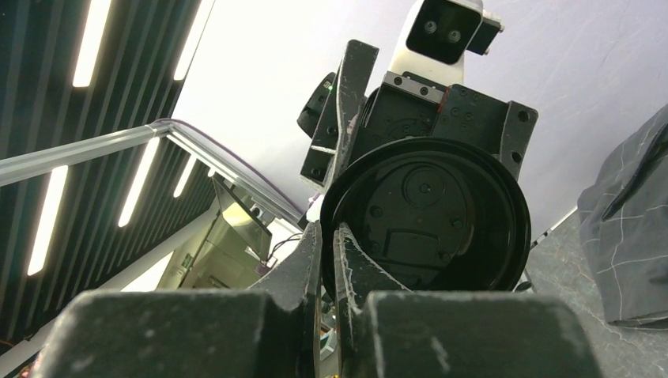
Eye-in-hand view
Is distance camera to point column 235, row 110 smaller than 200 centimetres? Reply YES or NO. YES
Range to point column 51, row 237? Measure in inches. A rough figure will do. 114 inches
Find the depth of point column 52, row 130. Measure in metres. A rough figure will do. 2.34 metres
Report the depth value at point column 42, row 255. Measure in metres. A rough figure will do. 2.90 metres
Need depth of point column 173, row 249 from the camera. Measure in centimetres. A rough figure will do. 445 centimetres
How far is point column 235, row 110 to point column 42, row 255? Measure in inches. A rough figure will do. 122 inches
